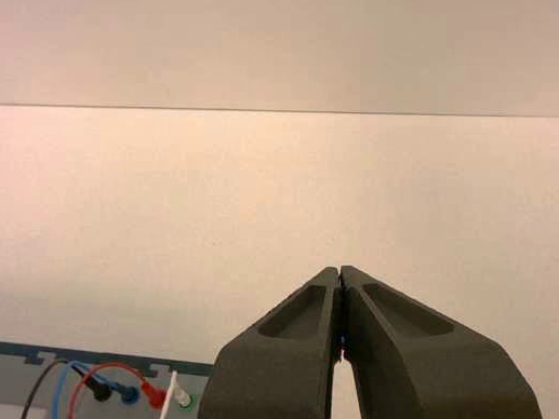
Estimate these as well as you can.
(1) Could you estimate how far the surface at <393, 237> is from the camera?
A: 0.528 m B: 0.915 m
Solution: A
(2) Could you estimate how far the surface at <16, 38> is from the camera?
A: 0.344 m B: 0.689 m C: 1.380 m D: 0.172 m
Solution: B
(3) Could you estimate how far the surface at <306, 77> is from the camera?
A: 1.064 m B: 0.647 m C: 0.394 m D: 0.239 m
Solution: B
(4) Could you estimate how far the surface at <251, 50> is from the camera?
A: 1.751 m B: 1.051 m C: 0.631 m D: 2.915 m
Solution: C
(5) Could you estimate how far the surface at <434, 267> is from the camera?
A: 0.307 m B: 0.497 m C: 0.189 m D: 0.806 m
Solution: B
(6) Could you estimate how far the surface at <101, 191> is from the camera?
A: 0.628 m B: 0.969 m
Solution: A
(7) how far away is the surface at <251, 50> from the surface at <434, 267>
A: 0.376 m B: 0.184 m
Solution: A
